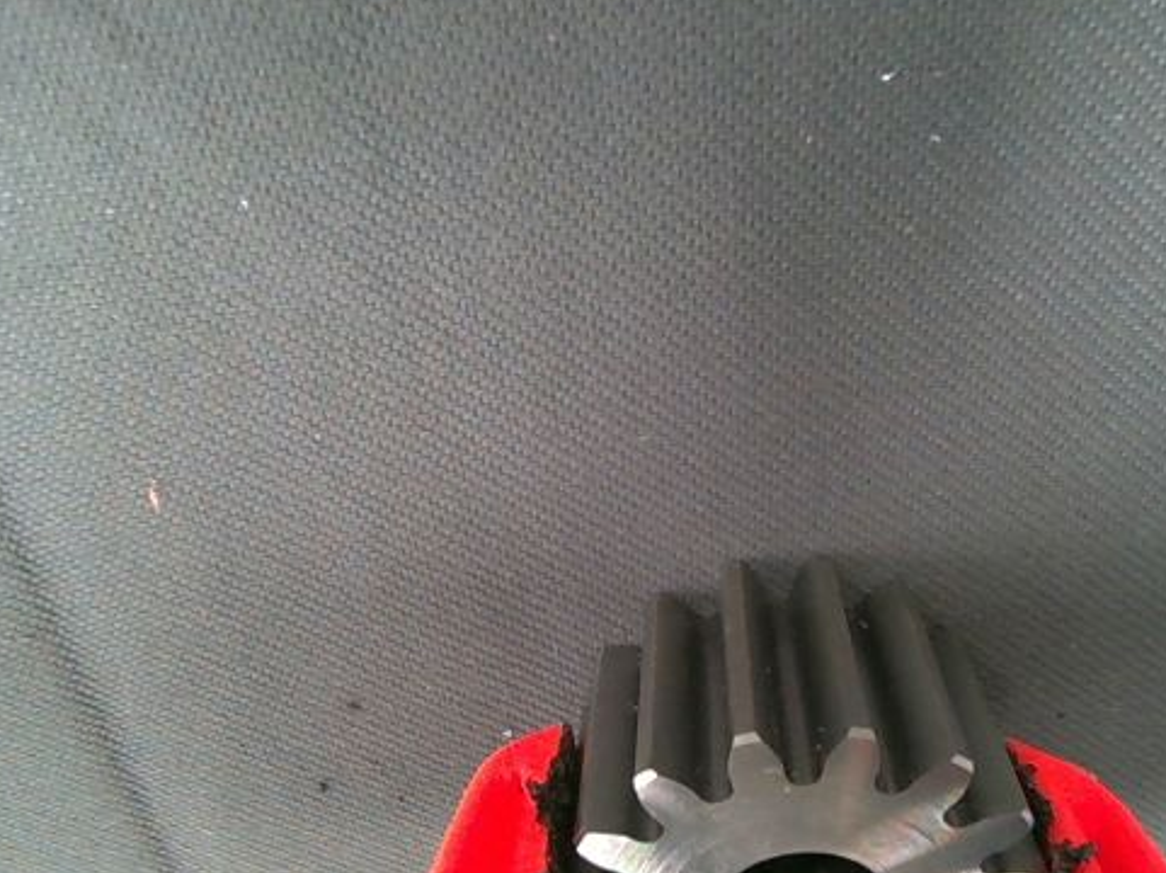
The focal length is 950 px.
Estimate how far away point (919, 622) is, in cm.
8.6
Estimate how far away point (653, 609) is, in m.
0.089
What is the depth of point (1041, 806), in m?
0.080
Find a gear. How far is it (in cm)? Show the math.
Location: (803, 835)
Opposite edges: (580, 805), (1026, 805)
Apparent span = 1026 - 580 = 446 px
Real span ≈ 3.6 cm
Depth = focal length × real span / apparent span = 950 × 3.6 / 446 = 7.7 cm
